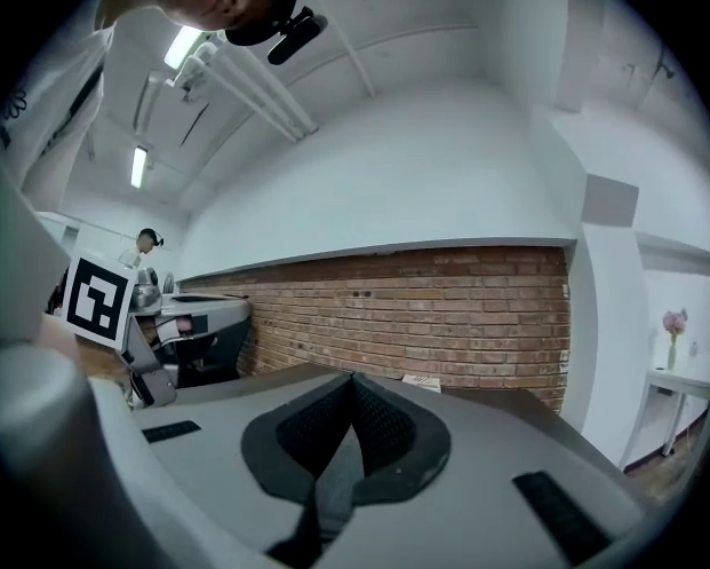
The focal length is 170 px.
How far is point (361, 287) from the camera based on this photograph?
38.69 inches

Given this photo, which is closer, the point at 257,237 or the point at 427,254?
the point at 427,254

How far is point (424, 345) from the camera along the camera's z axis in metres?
0.77

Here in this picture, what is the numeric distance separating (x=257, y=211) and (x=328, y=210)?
0.90 metres

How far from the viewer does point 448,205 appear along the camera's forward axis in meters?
0.72

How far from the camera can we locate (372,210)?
0.90m

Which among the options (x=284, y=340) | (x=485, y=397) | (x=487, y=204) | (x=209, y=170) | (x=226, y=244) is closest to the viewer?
(x=485, y=397)

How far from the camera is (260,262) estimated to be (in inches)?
49.60

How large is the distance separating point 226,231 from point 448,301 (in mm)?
2275

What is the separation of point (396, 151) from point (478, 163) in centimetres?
49.0

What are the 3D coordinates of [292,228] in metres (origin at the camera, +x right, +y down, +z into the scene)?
(-0.446, -0.400, 1.159)

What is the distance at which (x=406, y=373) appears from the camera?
777 millimetres

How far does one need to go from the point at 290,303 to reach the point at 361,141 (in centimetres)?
130.3

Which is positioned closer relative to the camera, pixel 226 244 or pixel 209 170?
pixel 226 244

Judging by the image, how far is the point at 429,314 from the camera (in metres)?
0.79

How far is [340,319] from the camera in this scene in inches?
39.34

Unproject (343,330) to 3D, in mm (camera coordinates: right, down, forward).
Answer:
(-66, 265, 978)

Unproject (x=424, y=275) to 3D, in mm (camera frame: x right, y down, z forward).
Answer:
(354, -47, 842)

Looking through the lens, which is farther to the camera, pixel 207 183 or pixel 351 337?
pixel 207 183

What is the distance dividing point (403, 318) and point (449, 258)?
0.39 meters

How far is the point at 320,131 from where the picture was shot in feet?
4.39

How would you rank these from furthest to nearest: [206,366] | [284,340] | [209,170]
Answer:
[209,170]
[284,340]
[206,366]

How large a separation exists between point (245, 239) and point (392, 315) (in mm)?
1476
